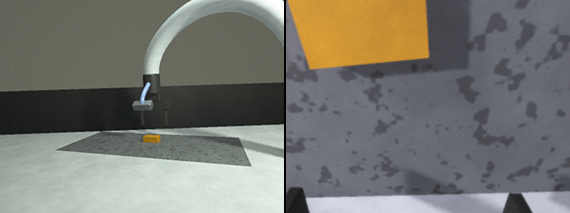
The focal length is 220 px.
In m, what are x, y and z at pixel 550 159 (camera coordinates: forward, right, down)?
(0.146, 0.076, 0.034)

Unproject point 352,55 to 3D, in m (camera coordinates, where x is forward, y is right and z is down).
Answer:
(0.094, -0.032, -0.021)

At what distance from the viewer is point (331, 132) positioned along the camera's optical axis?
13.1cm

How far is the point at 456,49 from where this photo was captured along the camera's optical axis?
0.376ft

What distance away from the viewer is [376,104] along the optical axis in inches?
4.92

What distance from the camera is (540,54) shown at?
4.64 inches

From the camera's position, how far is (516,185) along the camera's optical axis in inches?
6.11

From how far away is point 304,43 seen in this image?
0.09 m

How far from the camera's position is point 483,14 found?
4.28 inches

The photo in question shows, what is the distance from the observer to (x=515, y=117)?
132 mm

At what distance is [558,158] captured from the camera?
0.15 metres
